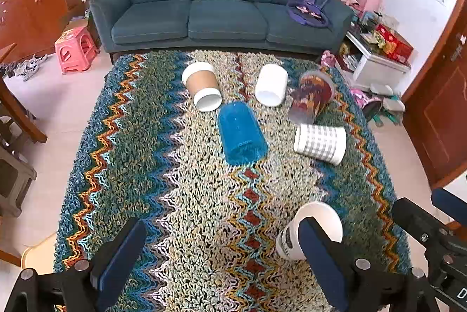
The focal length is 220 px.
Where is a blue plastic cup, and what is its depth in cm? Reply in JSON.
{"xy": [243, 141], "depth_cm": 31.4}
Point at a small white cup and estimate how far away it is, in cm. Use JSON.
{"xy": [269, 90], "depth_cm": 39.7}
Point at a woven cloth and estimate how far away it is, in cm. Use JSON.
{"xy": [210, 282], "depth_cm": 26.1}
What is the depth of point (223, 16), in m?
1.291
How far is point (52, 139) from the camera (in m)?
1.106
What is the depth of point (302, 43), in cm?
134.1
